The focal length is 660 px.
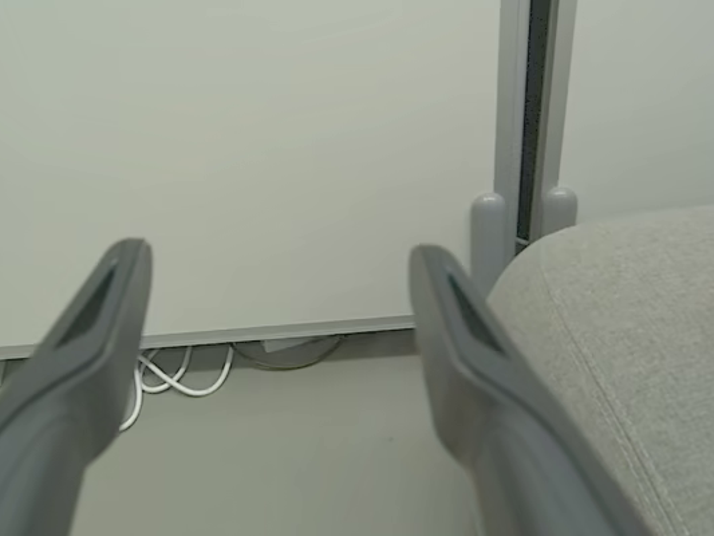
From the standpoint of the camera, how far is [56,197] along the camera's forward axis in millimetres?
735

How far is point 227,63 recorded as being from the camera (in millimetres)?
675

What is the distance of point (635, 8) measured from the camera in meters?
0.681

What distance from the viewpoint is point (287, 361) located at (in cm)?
90.3

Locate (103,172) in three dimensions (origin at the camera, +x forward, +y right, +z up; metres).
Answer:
(0.724, -0.293, 0.110)

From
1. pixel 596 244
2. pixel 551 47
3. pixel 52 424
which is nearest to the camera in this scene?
pixel 52 424

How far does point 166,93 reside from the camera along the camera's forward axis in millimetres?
685

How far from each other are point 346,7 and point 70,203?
1.271 feet

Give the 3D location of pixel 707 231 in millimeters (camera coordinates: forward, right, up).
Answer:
(451, 228, 25)

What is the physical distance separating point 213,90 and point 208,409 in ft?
1.330

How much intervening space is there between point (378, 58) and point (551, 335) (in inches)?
15.41

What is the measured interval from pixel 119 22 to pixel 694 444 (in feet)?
2.015

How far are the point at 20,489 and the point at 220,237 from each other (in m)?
0.729

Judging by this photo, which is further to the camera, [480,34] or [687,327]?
[480,34]

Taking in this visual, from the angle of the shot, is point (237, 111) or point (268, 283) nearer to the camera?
point (237, 111)

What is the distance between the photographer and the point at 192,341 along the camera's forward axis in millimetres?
851

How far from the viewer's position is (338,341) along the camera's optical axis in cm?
94.0

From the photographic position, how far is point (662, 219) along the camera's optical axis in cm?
48.5

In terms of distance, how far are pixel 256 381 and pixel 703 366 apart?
0.631 m

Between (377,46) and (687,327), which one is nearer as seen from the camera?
(687,327)

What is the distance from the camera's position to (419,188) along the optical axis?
0.769m

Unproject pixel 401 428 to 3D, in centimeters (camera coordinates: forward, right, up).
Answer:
(80.3, 4.9, -19.0)

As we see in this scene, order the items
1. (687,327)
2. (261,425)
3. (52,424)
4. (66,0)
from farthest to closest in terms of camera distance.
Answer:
1. (261,425)
2. (66,0)
3. (687,327)
4. (52,424)
